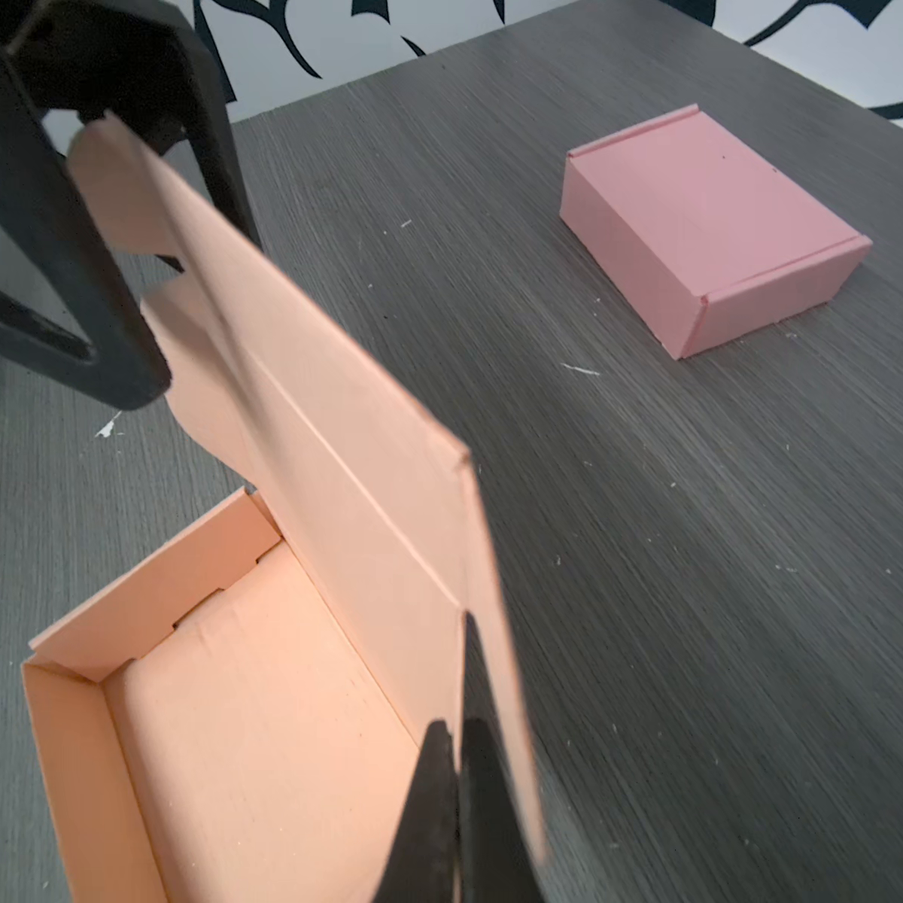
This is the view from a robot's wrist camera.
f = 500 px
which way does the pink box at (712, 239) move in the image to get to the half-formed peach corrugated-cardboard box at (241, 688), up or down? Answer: down
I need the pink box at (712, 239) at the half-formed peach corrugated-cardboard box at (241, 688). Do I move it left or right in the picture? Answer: left
